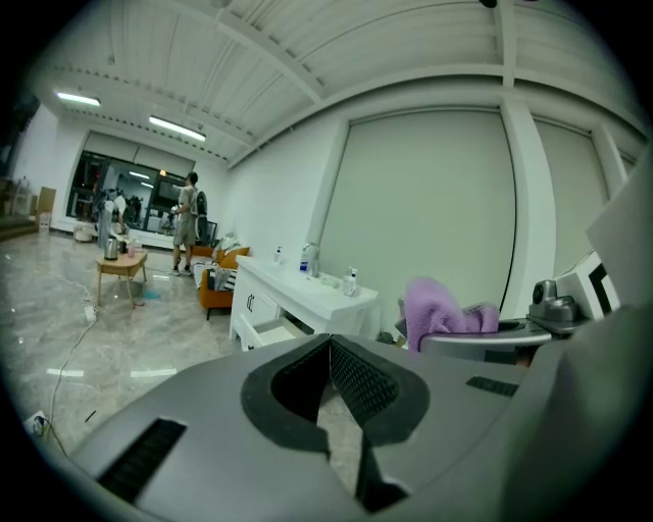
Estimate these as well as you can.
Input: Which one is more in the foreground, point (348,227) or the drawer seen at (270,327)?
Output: The drawer seen at (270,327) sits closer.
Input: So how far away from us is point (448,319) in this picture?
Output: Maybe 10.9 centimeters.
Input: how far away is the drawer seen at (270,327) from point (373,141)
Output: About 180.9 centimeters.
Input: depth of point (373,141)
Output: Somewhere near 129.2 centimeters.
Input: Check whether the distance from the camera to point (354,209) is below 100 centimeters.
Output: No.
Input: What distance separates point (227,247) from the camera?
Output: Roughly 214.3 centimeters.
